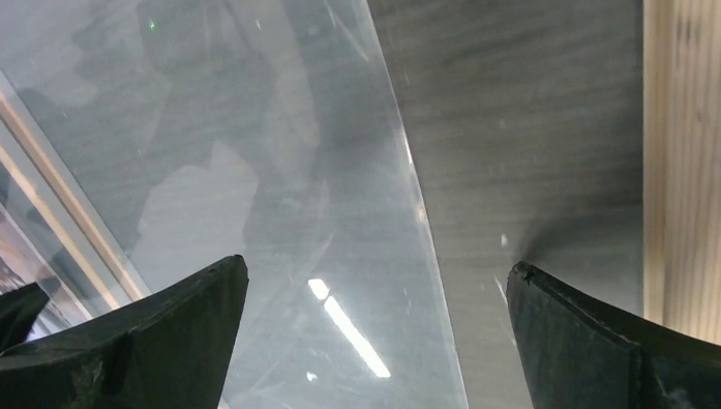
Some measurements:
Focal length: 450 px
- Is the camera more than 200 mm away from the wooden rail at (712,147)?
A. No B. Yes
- A
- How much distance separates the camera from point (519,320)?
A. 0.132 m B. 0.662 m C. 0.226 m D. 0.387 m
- A
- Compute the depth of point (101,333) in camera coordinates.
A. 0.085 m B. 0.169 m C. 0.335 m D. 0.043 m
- A
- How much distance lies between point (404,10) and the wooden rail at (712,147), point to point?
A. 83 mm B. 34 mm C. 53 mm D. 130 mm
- A
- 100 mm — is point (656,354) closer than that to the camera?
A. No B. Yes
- B
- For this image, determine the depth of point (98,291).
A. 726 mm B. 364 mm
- B
